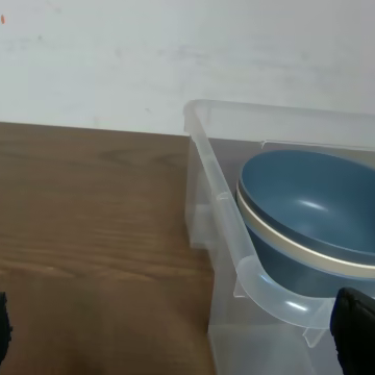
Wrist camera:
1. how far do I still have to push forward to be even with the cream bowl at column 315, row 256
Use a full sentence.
The forward offset of the cream bowl at column 315, row 256 from the gripper's fingertips along the tool axis is 12.7 cm.
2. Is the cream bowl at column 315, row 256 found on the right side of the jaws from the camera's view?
yes
